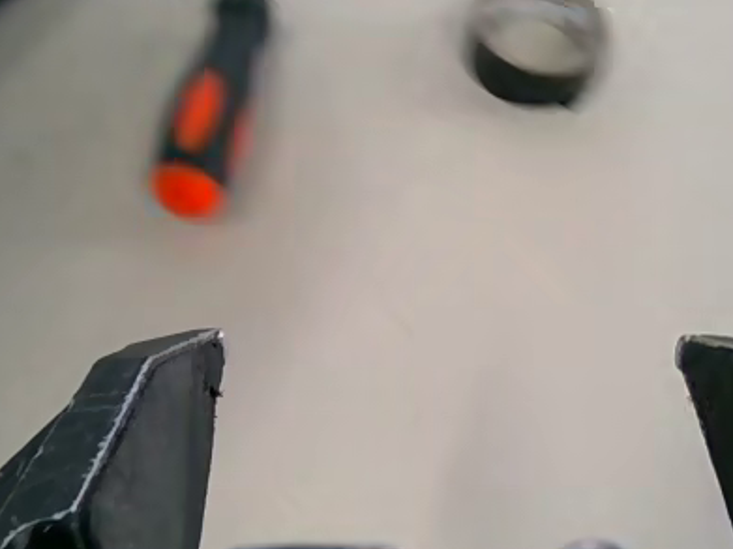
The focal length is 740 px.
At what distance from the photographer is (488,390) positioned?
22.4 cm

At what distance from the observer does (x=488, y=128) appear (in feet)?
0.91

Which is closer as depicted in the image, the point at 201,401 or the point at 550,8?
the point at 201,401

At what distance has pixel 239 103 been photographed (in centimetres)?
24.5

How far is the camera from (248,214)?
9.87 inches

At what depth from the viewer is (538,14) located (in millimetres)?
300

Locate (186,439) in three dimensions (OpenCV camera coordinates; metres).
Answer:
(-0.020, 0.019, 0.085)

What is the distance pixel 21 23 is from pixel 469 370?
0.662ft

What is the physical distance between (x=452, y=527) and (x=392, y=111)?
151 millimetres

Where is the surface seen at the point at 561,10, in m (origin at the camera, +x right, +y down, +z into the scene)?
(0.077, -0.104, 0.298)

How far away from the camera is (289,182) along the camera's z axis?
0.848 ft

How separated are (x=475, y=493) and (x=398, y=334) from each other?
5.5 cm

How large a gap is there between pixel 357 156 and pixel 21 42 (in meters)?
0.12

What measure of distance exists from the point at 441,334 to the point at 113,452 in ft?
0.57

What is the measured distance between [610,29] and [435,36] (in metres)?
0.07

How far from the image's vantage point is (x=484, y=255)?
250 millimetres

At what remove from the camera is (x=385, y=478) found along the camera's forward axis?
0.21 m

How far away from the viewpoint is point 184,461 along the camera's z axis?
0.08 meters

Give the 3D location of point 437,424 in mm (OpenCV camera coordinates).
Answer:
(21, 45, 218)

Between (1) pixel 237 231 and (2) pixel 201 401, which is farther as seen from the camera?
(1) pixel 237 231

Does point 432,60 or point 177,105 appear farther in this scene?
point 432,60

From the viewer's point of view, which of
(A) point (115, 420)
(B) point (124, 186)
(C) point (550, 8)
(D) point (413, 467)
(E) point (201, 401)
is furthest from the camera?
(C) point (550, 8)

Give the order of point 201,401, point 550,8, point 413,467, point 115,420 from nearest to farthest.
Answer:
point 115,420 → point 201,401 → point 413,467 → point 550,8
